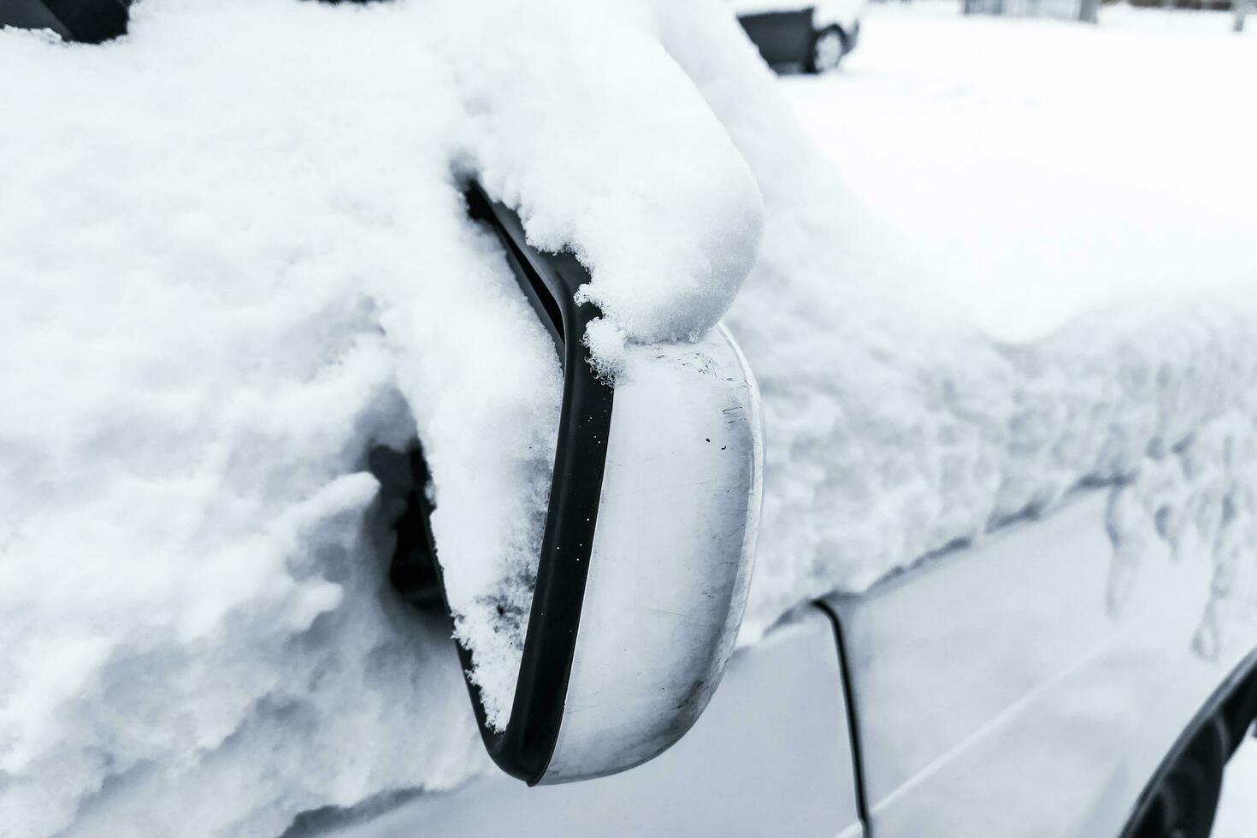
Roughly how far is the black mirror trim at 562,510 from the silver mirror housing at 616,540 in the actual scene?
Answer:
20 mm
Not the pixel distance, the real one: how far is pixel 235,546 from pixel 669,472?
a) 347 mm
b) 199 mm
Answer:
b
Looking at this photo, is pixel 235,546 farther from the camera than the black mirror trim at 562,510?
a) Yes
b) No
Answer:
a
